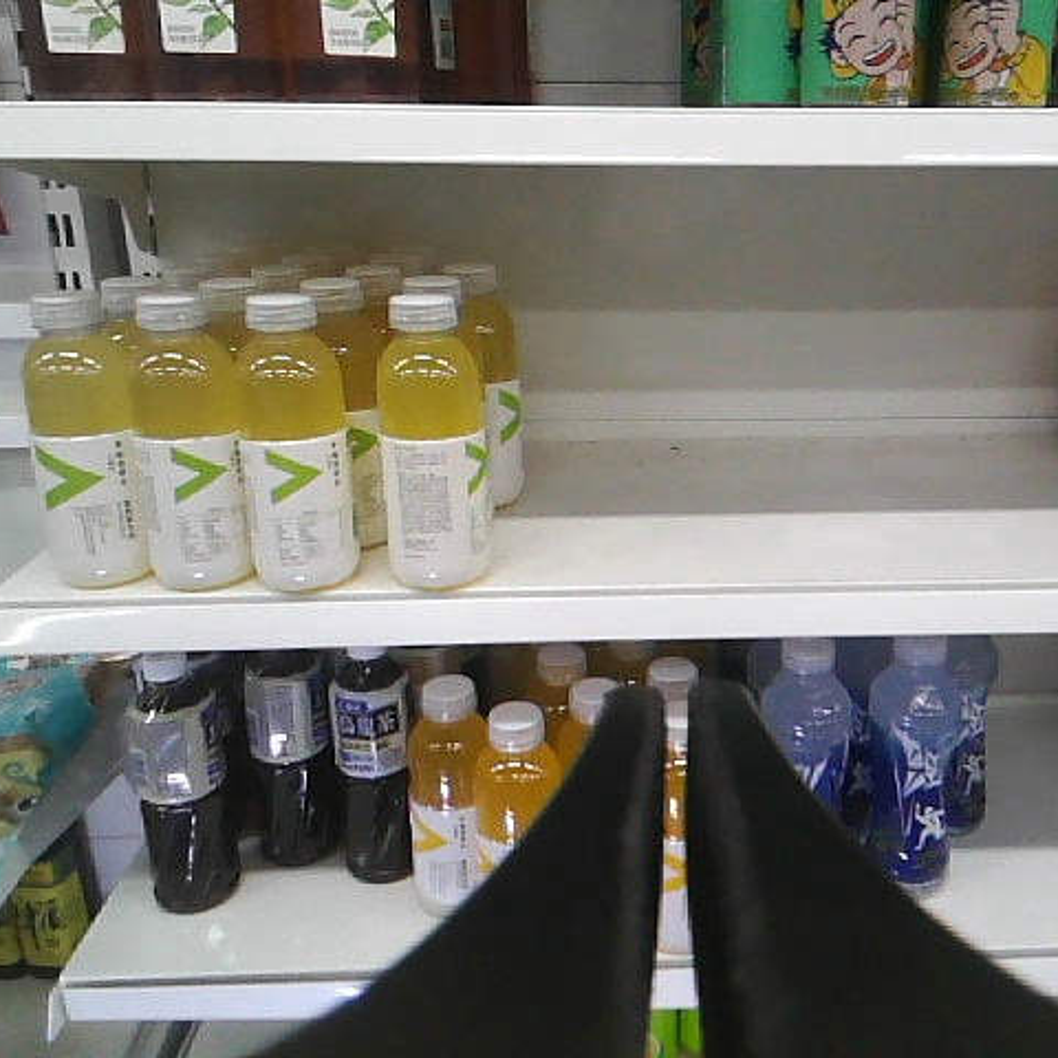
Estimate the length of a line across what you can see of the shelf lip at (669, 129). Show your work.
Actual size ~ 3.1 cm
Edge pixels: (669, 166), (670, 109)
Apparent size = sqrt((670 - 669)**2 + (166 - 109)**2) = 57 px
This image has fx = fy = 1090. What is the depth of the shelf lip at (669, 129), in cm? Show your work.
Depth = focal length * actual size / apparent size = 1090 * 3.1 / 57 = 59.3 cm
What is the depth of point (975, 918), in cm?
84.4
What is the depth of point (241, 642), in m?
0.687
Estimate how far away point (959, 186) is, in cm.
93.1
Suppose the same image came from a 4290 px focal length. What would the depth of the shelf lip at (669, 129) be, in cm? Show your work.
Depth = focal length * actual size / apparent size = 4290 * 3.1 / 57 = 233.3 cm
